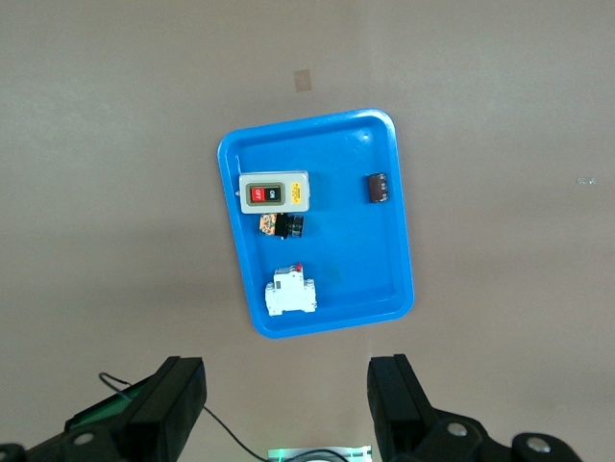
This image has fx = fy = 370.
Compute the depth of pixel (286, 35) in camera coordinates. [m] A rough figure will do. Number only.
0.53
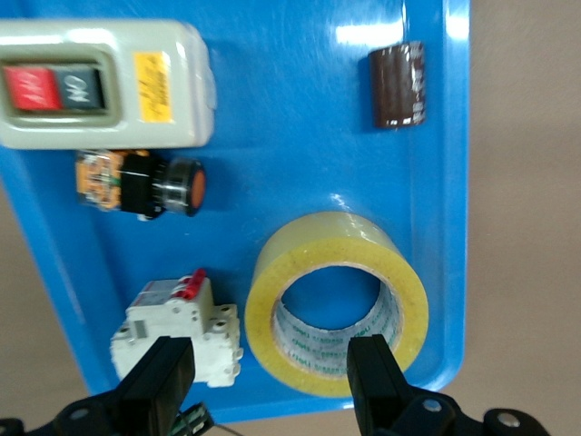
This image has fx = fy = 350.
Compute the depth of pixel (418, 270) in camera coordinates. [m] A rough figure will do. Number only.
0.25
